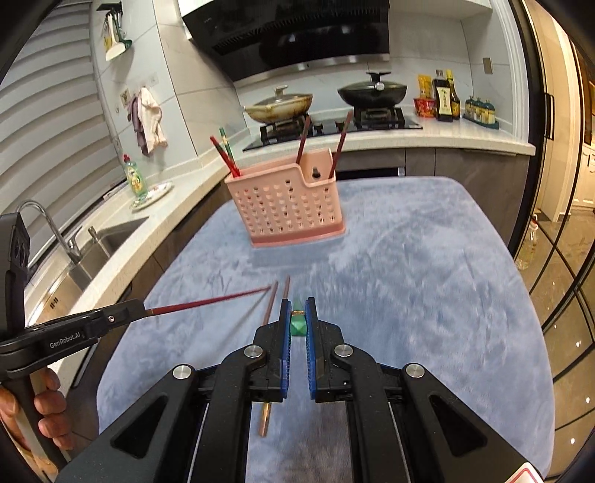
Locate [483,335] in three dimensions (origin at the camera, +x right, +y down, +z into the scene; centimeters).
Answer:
(22.1, 10.3, 19.5)

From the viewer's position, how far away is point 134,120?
2.287ft

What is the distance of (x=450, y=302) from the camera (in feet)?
0.81

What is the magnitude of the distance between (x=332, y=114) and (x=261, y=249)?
107.3 cm

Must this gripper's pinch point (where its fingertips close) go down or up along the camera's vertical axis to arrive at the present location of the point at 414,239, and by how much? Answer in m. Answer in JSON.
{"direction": "up", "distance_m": 0.053}

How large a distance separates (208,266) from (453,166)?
2.887 feet

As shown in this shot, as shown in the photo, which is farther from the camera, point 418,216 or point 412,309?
point 418,216

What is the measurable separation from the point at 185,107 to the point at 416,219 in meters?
0.95

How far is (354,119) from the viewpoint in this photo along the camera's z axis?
971 millimetres

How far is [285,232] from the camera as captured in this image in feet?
1.38

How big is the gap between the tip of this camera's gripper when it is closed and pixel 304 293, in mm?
203

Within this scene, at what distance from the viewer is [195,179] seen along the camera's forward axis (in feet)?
2.51

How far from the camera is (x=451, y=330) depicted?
21.9cm

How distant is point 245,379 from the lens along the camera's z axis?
62mm

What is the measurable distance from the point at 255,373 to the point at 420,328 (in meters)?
0.23

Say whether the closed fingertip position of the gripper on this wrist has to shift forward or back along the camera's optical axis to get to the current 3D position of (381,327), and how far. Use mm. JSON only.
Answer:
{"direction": "forward", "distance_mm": 125}

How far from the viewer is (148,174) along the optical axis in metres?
0.95

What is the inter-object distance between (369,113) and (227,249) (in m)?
0.88

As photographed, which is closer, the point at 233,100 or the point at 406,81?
the point at 406,81

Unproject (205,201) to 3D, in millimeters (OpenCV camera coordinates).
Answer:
(-314, -160, 716)

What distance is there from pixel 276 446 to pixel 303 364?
4.11 inches

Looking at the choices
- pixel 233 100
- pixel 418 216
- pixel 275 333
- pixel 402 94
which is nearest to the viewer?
pixel 275 333

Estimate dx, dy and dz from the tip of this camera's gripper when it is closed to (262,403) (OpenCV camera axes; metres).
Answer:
(-0.042, 0.135, 0.084)

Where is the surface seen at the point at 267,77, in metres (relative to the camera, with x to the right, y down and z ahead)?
(-0.177, -0.970, 1.020)

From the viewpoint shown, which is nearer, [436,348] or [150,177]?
[436,348]

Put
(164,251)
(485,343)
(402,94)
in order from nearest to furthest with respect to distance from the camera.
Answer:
1. (485,343)
2. (164,251)
3. (402,94)

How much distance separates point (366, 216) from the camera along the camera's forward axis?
442mm
